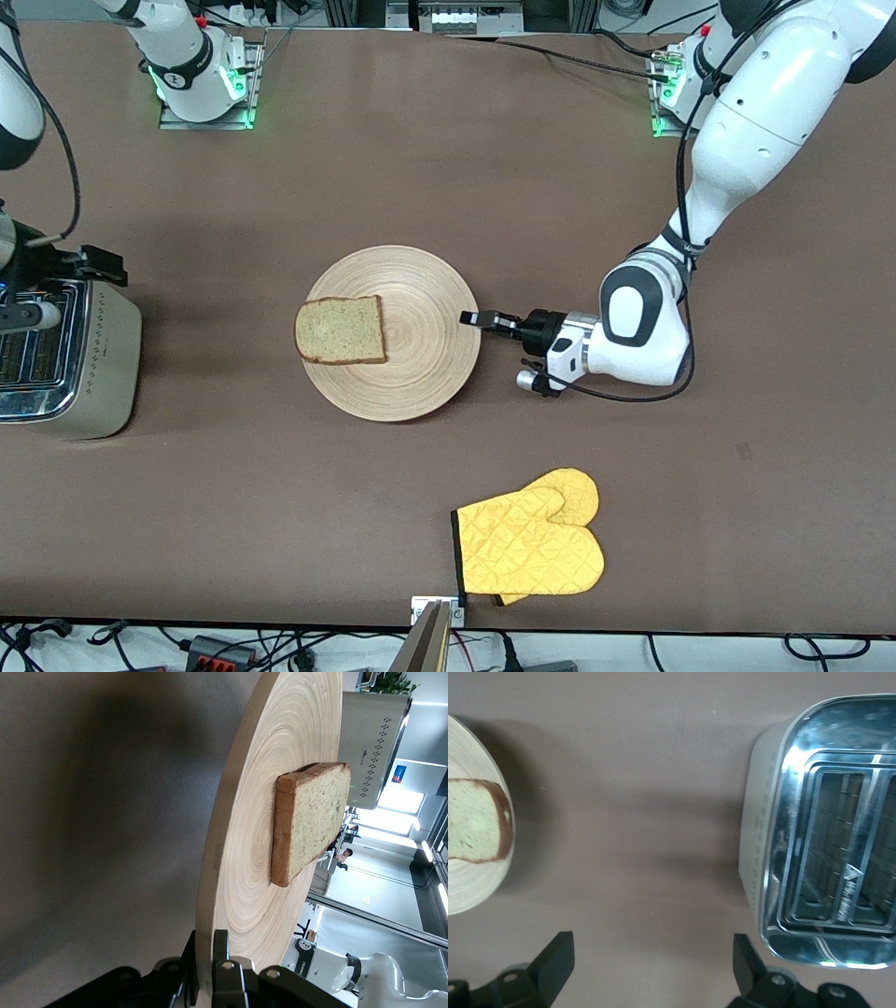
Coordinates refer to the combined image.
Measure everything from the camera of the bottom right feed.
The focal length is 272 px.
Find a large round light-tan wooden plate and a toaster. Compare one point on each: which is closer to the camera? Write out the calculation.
Large round light-tan wooden plate: pixel (473, 883), depth ≈ 45.3 cm
Toaster: pixel (851, 883), depth ≈ 24.0 cm
Comparison: 24.0 < 45.3
Answer: toaster
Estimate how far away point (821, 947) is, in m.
0.261
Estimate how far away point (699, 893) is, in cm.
45.7
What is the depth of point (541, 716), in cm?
40.3
